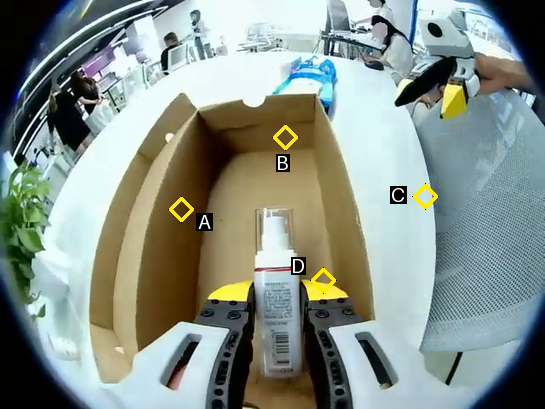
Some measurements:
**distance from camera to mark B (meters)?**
0.240 metres

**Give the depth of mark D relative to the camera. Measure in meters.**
0.168 metres

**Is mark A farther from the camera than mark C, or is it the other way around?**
mark C

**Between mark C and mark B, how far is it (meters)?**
0.233 metres

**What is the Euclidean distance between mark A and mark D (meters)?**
0.165 metres

